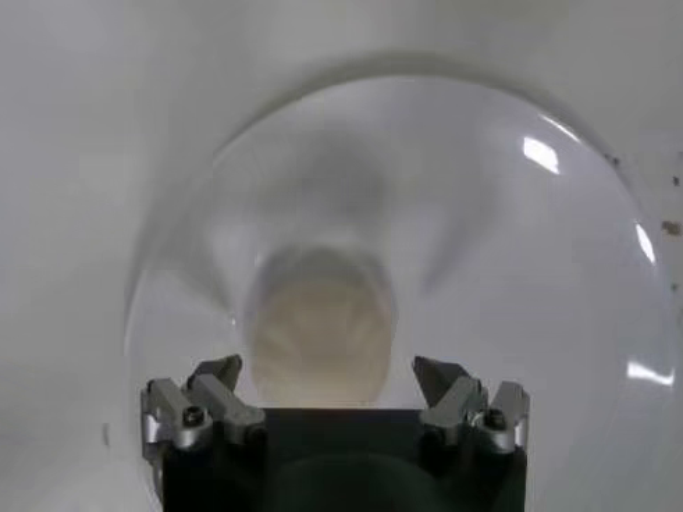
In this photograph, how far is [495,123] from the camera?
273 mm

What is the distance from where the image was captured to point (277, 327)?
262 millimetres

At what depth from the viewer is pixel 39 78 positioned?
24.0 cm

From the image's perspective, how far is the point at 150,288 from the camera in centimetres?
23.7

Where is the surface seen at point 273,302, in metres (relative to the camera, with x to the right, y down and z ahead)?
(-0.039, 0.027, 0.262)

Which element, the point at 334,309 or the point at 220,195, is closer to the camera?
the point at 220,195

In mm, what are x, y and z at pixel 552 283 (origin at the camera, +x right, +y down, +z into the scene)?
(127, 17, 289)

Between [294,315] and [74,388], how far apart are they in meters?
0.132

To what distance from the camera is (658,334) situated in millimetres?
291

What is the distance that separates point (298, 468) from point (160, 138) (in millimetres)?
197

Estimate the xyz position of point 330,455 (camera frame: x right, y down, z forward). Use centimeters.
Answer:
(-0.4, 6.0, 13.8)

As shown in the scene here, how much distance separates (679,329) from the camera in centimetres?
31.4

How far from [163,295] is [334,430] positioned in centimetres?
13.2

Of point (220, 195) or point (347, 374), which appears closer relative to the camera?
point (220, 195)

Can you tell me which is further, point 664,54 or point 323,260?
point 664,54

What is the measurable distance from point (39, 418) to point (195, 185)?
0.524ft

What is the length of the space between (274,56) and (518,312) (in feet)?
0.684

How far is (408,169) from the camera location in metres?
0.269

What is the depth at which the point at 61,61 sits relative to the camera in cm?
24.2

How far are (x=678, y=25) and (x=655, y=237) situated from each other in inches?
5.15

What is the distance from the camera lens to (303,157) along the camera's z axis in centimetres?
25.4
